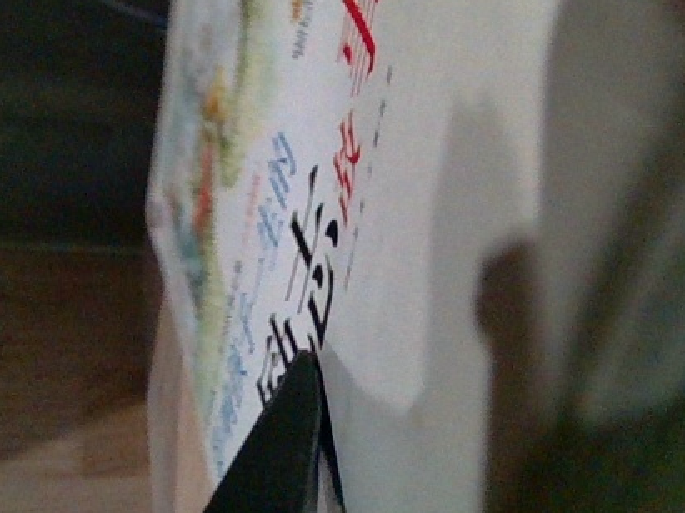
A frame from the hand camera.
Figure out whether the spot at pixel (57, 462) or the spot at pixel (385, 247) is nearer the camera. It's the spot at pixel (385, 247).
Of the spot at pixel (420, 282) and the spot at pixel (317, 67), which lies nearer to the camera? Pretty sure it's the spot at pixel (420, 282).
Are the camera and the spot at pixel (342, 109) separated by more than 0.066 m? Yes
